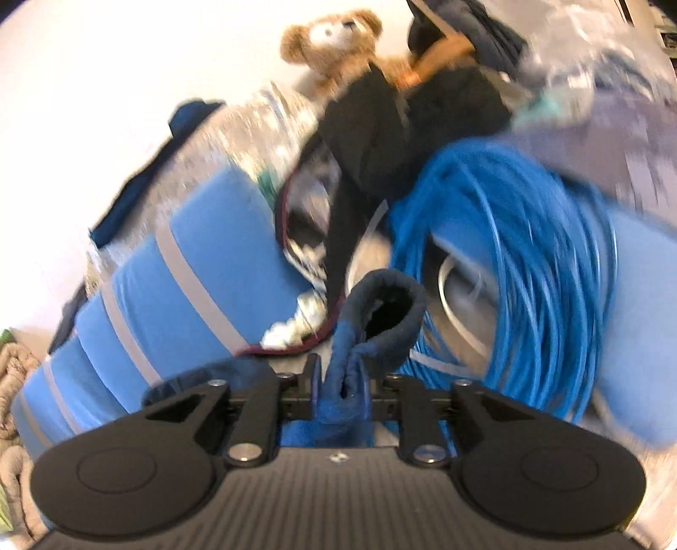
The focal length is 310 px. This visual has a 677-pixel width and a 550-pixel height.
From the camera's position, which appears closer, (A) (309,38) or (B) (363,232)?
(B) (363,232)

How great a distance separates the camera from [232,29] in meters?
0.592

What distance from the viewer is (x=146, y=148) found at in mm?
543

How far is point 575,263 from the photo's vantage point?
163mm

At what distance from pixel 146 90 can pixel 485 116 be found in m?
0.842

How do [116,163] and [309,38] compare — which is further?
[116,163]

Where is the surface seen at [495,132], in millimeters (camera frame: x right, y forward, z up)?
(173, 285, 171)

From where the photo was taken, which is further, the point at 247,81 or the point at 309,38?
the point at 247,81

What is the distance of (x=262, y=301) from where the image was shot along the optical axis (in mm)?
554

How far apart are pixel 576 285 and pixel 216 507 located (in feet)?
0.694

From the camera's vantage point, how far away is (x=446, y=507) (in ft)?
0.134

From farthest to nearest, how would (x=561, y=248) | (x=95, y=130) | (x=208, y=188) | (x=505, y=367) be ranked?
(x=95, y=130), (x=208, y=188), (x=505, y=367), (x=561, y=248)

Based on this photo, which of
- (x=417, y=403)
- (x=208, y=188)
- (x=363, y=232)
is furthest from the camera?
(x=208, y=188)

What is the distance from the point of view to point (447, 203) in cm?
29.2

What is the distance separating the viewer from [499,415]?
0.073 meters

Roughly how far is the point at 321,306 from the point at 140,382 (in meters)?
0.452

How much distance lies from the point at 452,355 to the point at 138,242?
70.1 cm

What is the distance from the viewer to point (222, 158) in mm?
614

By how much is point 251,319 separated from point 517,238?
0.467 metres

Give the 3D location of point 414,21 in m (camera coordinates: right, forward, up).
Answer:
(0.212, 0.624, 0.737)

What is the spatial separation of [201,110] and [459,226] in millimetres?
601

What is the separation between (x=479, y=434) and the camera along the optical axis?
0.062 m

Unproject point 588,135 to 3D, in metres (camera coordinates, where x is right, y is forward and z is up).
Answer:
(0.215, 0.182, 0.131)
